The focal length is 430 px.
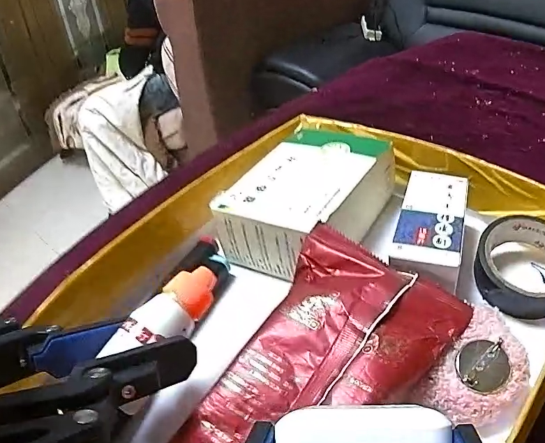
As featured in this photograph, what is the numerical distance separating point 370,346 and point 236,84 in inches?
53.08

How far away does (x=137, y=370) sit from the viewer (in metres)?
0.141

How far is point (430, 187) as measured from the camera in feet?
0.753

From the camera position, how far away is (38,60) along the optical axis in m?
2.491

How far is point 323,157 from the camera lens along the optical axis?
0.259 m

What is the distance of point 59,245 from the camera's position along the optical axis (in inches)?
70.38

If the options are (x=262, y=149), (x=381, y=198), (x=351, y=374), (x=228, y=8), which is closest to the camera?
(x=351, y=374)

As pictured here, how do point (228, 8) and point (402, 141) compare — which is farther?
point (228, 8)

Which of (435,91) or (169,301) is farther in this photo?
(435,91)

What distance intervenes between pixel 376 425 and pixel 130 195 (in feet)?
5.720

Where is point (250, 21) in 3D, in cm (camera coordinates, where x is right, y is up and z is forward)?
(-10.0, 66.2, 130.5)

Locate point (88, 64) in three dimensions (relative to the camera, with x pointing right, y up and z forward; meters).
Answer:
(-1.372, 1.201, 2.811)

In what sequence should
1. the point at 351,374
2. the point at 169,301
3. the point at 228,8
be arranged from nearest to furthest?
the point at 351,374, the point at 169,301, the point at 228,8

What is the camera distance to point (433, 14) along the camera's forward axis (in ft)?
4.495

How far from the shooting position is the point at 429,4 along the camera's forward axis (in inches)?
53.93

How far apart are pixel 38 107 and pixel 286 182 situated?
2988 millimetres

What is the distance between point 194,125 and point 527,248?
139.1 centimetres

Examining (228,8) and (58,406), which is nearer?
(58,406)

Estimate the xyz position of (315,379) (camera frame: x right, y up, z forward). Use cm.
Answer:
(1.5, -5.9, 15.2)

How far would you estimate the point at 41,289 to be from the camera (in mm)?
289

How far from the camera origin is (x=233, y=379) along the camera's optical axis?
16.4cm

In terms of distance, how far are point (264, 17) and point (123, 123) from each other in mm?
675

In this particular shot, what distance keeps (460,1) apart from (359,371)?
1553 mm
